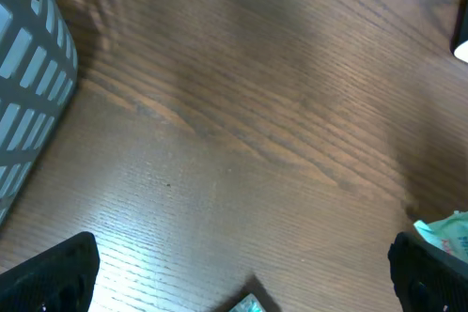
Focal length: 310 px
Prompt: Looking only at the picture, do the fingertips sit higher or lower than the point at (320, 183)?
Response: Lower

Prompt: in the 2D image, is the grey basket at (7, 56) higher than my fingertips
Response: Yes

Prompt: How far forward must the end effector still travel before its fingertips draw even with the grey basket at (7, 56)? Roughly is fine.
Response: 7 cm

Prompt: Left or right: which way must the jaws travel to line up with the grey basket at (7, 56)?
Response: Left

